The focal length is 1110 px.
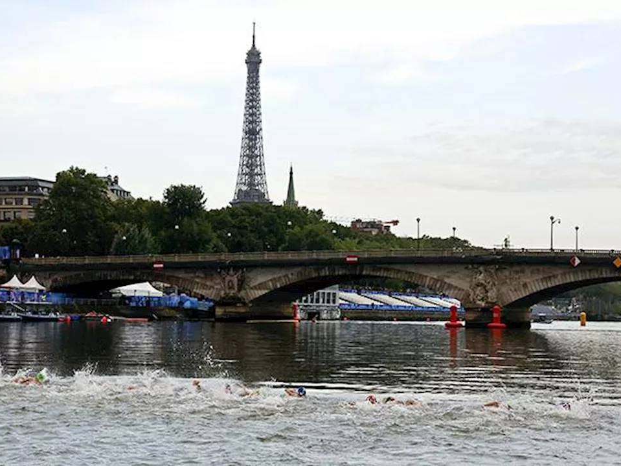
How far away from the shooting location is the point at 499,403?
115 feet

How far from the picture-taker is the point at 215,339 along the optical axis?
77.7m

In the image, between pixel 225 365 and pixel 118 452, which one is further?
pixel 225 365

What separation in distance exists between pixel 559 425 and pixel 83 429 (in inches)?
523

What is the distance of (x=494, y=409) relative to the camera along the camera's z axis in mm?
33933

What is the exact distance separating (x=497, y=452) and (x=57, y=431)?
37.2ft

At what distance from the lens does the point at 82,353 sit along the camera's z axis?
192ft

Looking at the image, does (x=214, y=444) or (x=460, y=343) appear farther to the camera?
(x=460, y=343)

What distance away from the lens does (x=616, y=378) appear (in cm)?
4930

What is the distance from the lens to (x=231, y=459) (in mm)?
25769

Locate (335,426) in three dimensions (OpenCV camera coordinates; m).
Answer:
(0.70, 5.35, 30.83)

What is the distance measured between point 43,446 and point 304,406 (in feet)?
32.4

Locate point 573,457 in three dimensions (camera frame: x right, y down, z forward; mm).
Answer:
(6305, 5378, 26873)

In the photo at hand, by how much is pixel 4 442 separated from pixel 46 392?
9.69 metres

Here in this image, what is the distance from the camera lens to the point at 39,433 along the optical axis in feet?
93.8

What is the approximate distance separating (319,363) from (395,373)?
21.1 feet

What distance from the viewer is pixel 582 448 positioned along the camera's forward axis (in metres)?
28.0

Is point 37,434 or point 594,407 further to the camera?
point 594,407

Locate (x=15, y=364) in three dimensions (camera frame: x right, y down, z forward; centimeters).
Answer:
(-1313, 586, 4919)

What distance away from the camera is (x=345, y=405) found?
1377 inches

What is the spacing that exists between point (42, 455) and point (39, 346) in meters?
39.5

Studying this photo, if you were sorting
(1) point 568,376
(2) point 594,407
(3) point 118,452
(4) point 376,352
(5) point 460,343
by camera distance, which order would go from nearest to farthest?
1. (3) point 118,452
2. (2) point 594,407
3. (1) point 568,376
4. (4) point 376,352
5. (5) point 460,343

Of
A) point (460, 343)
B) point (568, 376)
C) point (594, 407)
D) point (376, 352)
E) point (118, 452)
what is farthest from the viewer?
point (460, 343)
